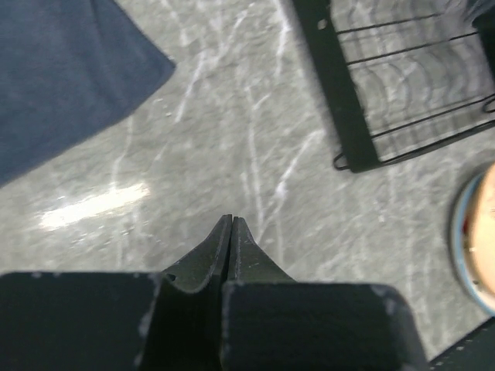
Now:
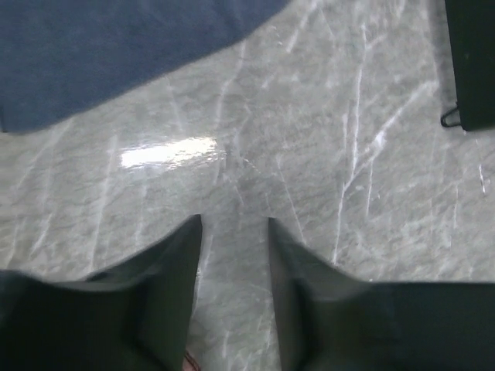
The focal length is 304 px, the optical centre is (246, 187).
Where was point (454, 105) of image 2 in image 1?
[340, 150]
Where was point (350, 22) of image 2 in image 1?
[234, 86]
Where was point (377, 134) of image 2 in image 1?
[277, 186]
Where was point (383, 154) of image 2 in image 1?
[287, 204]
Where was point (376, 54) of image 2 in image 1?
[263, 112]
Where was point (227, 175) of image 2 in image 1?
[130, 254]
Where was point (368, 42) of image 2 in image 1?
[254, 102]
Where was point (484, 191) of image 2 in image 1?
[382, 220]
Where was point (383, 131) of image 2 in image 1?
[282, 183]
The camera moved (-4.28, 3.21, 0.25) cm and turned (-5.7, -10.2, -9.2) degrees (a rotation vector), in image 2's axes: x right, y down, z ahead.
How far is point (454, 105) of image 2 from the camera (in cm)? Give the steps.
Same point in image 1: (340, 150)
Lens distortion: small
With the camera's turn undone = (340, 150) rotated by (5.7, 10.2, 9.2) degrees = (413, 136)
Parallax in x = 413 − 454 = -41 px
Pixels from centre = 413 − 246 = 167 px
Depth = (focal length × move right − pixels from centre × move ahead) ÷ parallax = (304 × (-4.28) − 167 × 0.25) ÷ (-41) = (-1301.12 − 41.75) ÷ (-41) = -1342.87 ÷ (-41) = 32.8 cm
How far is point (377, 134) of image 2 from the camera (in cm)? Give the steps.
Same point in image 1: (277, 186)
Lens distortion: small
With the camera's turn undone = (277, 186) rotated by (5.7, 10.2, 9.2) degrees = (336, 165)
Parallax in x = 336 − 377 = -41 px
Pixels from centre = 336 − 246 = 90 px
Depth = (focal length × move right − pixels from centre × move ahead) ÷ parallax = (304 × (-4.28) − 90 × 0.25) ÷ (-41) = (-1301.12 − 22.5) ÷ (-41) = -1323.62 ÷ (-41) = 32.3 cm
